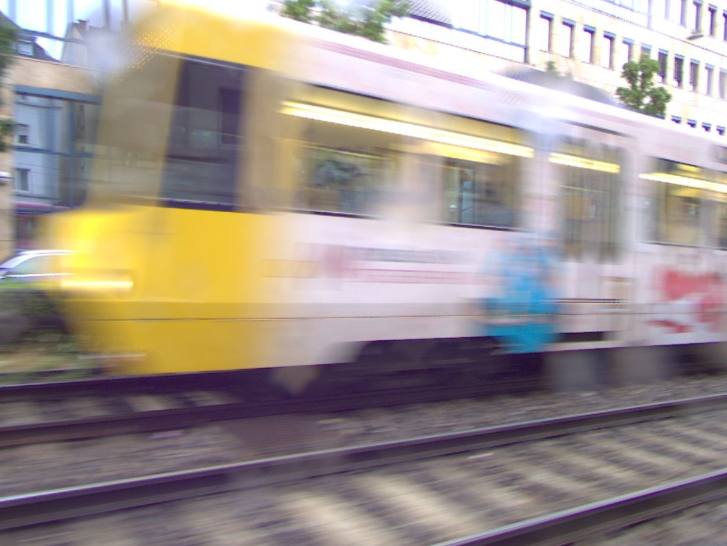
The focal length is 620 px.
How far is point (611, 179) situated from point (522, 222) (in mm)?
1673

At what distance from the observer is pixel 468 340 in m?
7.14

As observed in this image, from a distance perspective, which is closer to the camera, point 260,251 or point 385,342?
point 260,251

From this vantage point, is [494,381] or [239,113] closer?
[239,113]

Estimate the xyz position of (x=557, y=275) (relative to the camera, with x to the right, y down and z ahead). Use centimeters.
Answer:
(226, 2, 769)

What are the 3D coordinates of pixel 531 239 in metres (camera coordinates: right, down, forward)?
(1.88, -0.36, 7.40)

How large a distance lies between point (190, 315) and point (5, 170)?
49.4 feet

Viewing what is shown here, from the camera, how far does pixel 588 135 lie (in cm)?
803

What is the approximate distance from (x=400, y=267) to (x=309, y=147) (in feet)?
4.89

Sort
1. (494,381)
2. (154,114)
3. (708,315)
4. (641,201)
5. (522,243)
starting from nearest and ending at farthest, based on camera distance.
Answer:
1. (154,114)
2. (522,243)
3. (494,381)
4. (641,201)
5. (708,315)

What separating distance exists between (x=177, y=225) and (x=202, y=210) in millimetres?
343

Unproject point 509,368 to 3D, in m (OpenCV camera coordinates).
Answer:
(1.79, 1.14, 8.08)

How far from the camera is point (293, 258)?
5.49 m

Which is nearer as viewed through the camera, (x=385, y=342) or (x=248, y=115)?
(x=248, y=115)

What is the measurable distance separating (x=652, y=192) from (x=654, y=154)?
48 cm

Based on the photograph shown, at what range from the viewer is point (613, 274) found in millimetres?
8469

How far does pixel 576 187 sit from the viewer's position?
7864mm

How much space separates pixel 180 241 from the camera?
16.8ft

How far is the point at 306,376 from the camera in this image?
221 inches

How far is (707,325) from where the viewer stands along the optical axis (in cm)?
1004

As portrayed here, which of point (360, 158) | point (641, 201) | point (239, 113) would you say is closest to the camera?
point (239, 113)

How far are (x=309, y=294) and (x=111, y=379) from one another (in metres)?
2.57

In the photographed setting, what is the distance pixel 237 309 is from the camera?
522 centimetres
